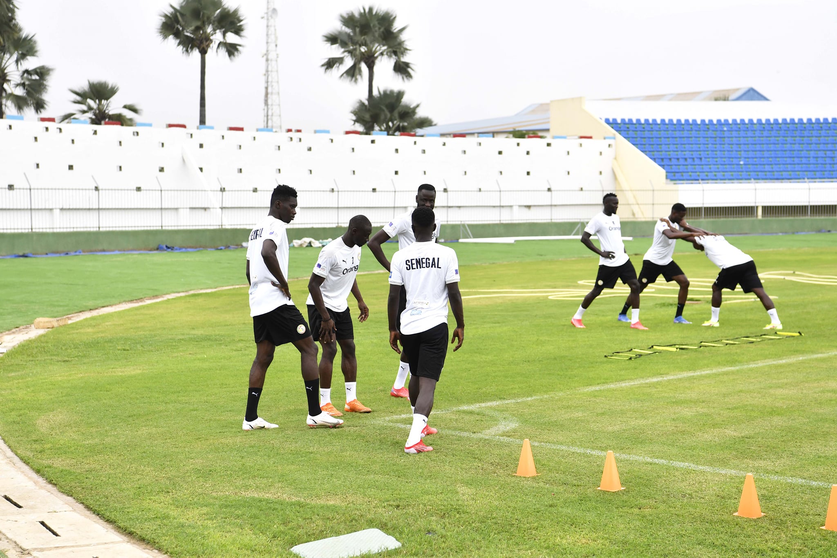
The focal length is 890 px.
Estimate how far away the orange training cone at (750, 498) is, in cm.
504.7
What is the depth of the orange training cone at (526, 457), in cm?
597.3
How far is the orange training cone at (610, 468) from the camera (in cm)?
557.4
